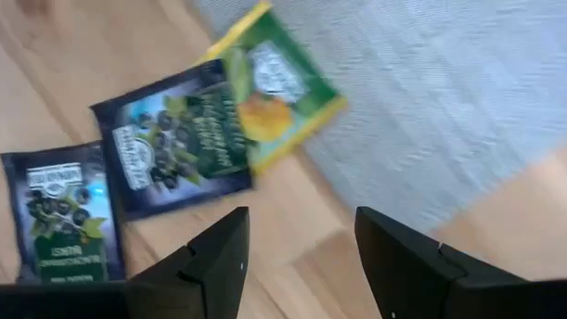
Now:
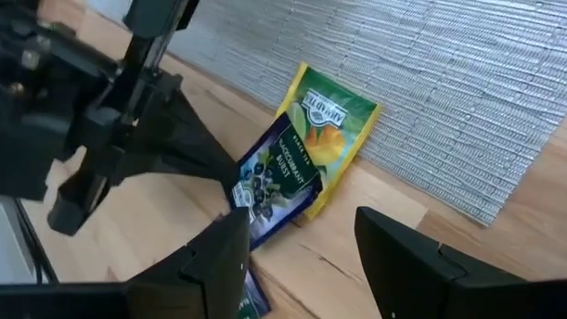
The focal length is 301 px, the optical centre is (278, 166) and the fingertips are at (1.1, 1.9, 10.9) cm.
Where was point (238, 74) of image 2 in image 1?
out of view
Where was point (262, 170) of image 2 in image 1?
[170, 125]
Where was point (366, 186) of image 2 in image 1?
[295, 182]
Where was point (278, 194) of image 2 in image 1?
[192, 167]
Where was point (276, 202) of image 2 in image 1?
[185, 175]
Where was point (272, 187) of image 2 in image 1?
[184, 157]
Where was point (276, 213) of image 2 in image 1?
[182, 187]
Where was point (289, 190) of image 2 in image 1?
[208, 168]
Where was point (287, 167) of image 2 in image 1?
[210, 139]
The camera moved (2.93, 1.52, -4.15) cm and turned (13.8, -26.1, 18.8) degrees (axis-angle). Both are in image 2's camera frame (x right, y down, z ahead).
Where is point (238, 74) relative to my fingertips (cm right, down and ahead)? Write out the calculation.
Match in image 1: out of view, so can't triangulate
Depth ≈ 22.3 cm
Right of the camera = (x - centre x) × depth / focal length = (238 - 278) × 22.3 / 301 = -3.0 cm
Down from the camera = (y - centre y) × depth / focal length = (74 - 166) × 22.3 / 301 = -6.8 cm
From the fingertips = (right, down, depth) - fingertips = (-3.0, -6.8, 22.3) - (1.1, 1.9, 10.9) = (-4.1, -8.7, 11.4) cm
Would the fingertips close on that exact spot? no
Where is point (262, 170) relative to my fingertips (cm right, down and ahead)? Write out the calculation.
Match in image 1: (170, 125)
Lens distortion: small
Corrected for the turn = (170, 125) rotated by (-13.8, 26.1, -18.8) degrees = (314, 211)
Shift in x = 314 - 262 = 52 px
Pixels from centre = 314 - 278 = 36 px
Depth = (focal length × move right - pixels from centre × move ahead) / shift = (301 × 2.93 - 36 × (-4.15)) / 52 = (881.93 - (-149.4)) / 52 = 1031.33 / 52 = 19.8 cm
Right of the camera = (x - centre x) × depth / focal length = (262 - 278) × 19.8 / 301 = -1.1 cm
Down from the camera = (y - centre y) × depth / focal length = (170 - 166) × 19.8 / 301 = 0.3 cm
From the fingertips = (right, down, depth) - fingertips = (-1.1, 0.3, 19.8) - (1.1, 1.9, 10.9) = (-2.2, -1.6, 8.9) cm
Would the fingertips close on that exact spot? no
